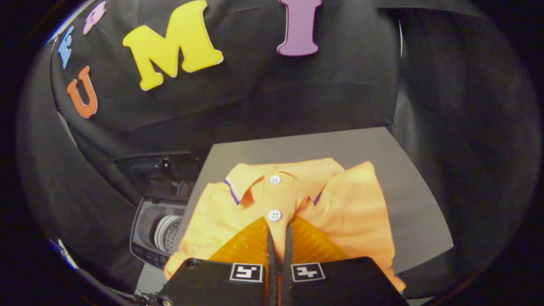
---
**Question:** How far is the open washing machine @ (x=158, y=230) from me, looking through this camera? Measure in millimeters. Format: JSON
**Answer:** {"estimate_mm": 516}

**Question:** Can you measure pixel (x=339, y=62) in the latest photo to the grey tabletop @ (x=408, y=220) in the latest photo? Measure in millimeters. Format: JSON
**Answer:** {"estimate_mm": 580}

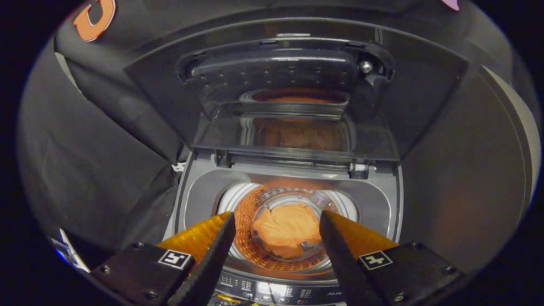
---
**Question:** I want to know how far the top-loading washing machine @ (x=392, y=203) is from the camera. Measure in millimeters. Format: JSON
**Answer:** {"estimate_mm": 194}

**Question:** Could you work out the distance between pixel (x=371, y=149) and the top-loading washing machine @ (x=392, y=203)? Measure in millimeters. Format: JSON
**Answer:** {"estimate_mm": 96}

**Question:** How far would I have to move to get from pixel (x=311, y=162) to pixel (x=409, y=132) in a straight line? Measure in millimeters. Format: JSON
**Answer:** {"estimate_mm": 140}

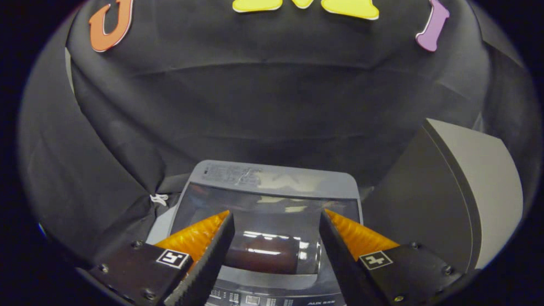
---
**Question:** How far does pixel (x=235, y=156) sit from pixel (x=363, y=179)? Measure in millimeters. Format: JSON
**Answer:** {"estimate_mm": 737}

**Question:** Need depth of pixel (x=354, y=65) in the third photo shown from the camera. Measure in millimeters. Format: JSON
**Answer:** {"estimate_mm": 414}

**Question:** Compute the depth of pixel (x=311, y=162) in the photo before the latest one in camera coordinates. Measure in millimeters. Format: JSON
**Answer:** {"estimate_mm": 243}

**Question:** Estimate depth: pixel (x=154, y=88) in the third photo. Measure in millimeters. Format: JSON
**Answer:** {"estimate_mm": 478}

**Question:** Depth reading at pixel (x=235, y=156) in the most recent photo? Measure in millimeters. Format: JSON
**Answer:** {"estimate_mm": 776}

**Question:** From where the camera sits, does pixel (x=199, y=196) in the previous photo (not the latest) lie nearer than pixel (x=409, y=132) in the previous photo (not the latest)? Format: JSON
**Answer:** {"estimate": false}

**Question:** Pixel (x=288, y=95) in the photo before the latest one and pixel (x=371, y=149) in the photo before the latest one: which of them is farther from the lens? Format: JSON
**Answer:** {"estimate": "pixel (x=371, y=149) in the photo before the latest one"}

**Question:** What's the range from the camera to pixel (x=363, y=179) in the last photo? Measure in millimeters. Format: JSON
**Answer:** {"estimate_mm": 937}

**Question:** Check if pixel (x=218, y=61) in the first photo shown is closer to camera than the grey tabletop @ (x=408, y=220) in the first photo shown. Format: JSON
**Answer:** {"estimate": false}

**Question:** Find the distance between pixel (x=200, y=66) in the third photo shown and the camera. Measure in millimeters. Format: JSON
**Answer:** {"estimate_mm": 433}

